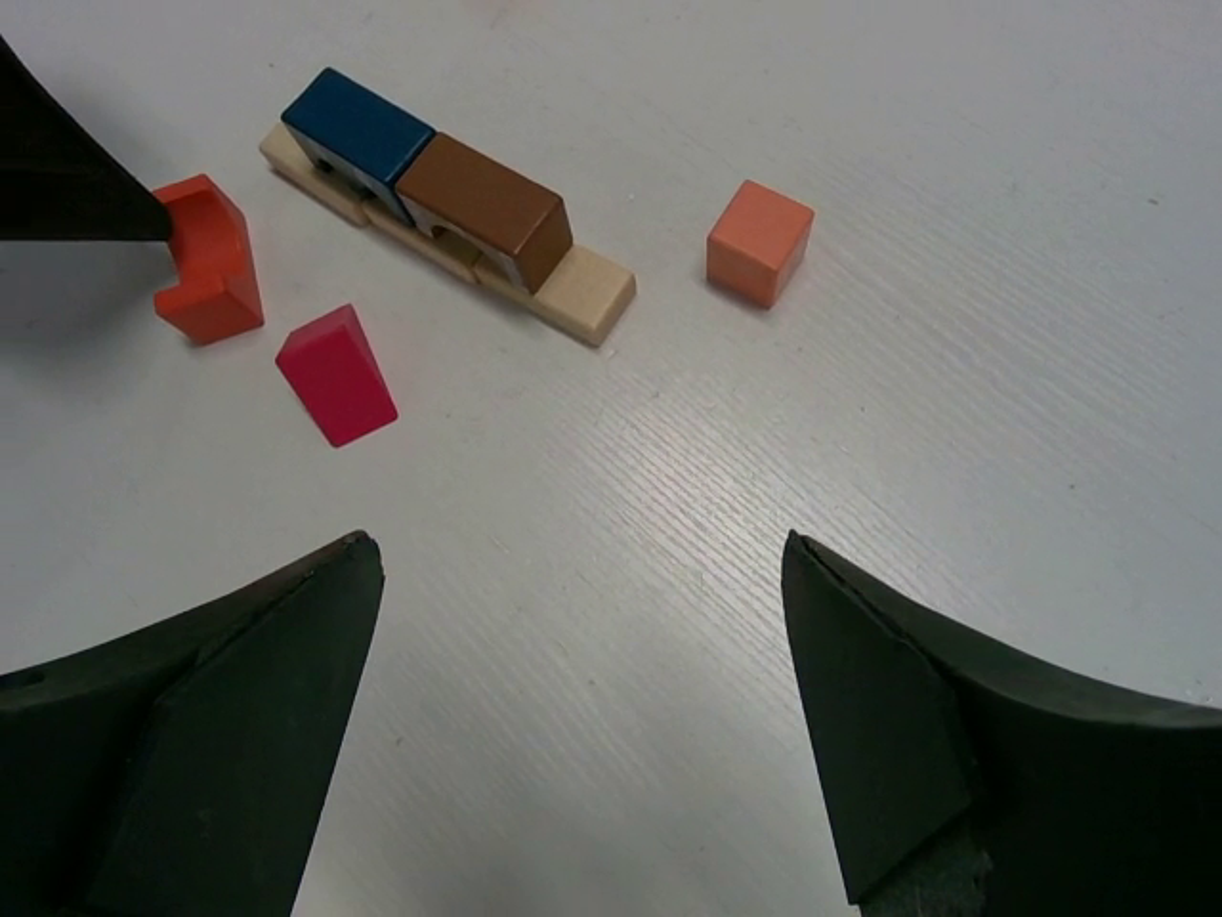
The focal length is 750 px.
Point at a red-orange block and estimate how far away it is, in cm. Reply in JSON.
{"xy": [757, 239], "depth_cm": 27.4}
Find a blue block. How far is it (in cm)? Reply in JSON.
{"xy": [358, 134], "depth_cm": 28.6}
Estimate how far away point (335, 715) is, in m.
0.13
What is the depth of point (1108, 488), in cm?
26.6
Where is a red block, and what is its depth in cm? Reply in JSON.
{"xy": [329, 363], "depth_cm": 28.4}
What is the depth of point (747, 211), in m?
0.28
